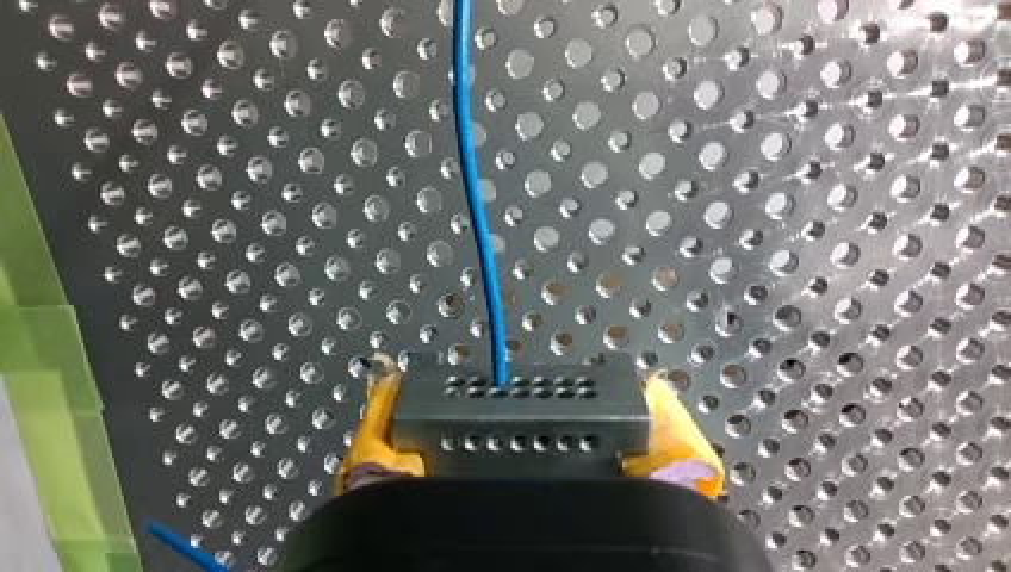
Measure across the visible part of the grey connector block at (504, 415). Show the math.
Actual span ~ 4.0 cm
Opposite edges: (394, 415), (647, 415)
Apparent span = 647 - 394 = 253 px
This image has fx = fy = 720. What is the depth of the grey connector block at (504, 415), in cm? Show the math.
Distance = focal length * actual span / apparent span = 720 * 4.0 / 253 = 11.4 cm
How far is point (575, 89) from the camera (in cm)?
24.3
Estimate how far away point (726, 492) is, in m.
0.279
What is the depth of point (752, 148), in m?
0.242
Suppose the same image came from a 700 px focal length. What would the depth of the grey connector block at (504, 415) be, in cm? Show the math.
Distance = focal length * actual span / apparent span = 700 * 4.0 / 253 = 11.1 cm
